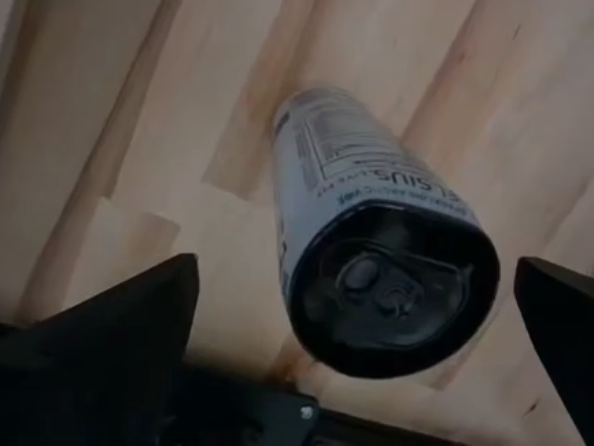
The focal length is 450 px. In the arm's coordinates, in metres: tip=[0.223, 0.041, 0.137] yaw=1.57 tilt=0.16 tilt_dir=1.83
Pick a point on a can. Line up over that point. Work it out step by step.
Can: pixel (390, 260)
Where the gripper would land: (366, 275)
Offset right in the image ≈ 0.006 m
Offset up in the image ≈ 0.004 m
Image right, in the arm's axes = (cos(yaw), sin(yaw)) = (cos(1.57), sin(1.57)) = (0.001, 1.000)
Image up, in the arm's axes = (-sin(yaw), cos(yaw)) = (-1.000, 0.001)
Move = offset right * image right + offset up * image up = 0.006 * (0.001, 1.000) + 0.004 * (-1.000, 0.001) = (-0.004, 0.006) m
Goal = tip + move = (0.223, 0.041) + (-0.004, 0.006) = (0.219, 0.047) m
Length of the move = sqrt((-0.004)^2 + 0.006^2) = 0.007 m
Lined up before the move (within 0.02 m)? 0.007 < 0.02, so yes
